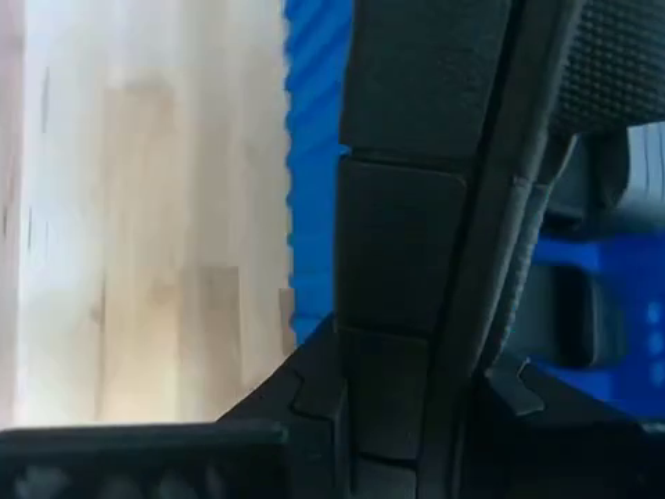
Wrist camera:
The surface at 389,341 and the surface at 255,158 sit about 31.7 cm from each other.
In this image, the surface at 24,146 is behind the surface at 389,341 by roughly 23.0 cm.
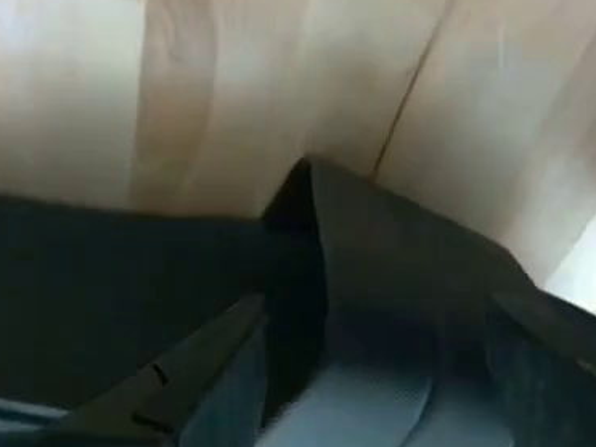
The surface at 195,106 and the surface at 73,139 sit about 4.4 cm from each other.
